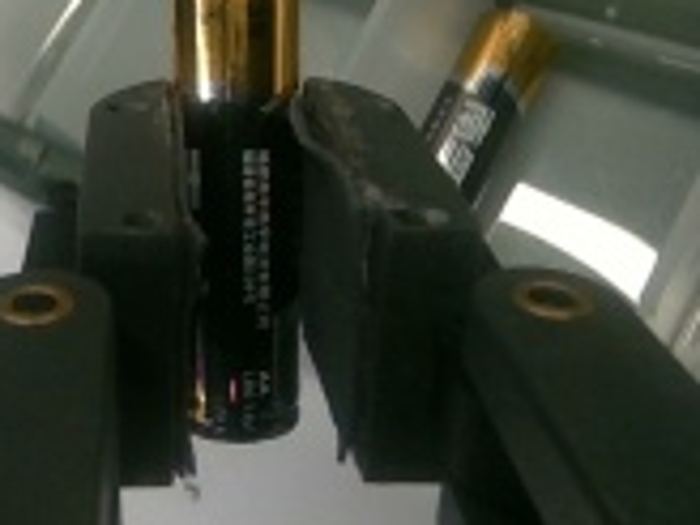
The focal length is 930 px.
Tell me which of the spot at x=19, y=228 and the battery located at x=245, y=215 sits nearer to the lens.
battery located at x=245, y=215
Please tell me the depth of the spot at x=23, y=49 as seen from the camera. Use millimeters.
200
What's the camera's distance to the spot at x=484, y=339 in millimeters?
75
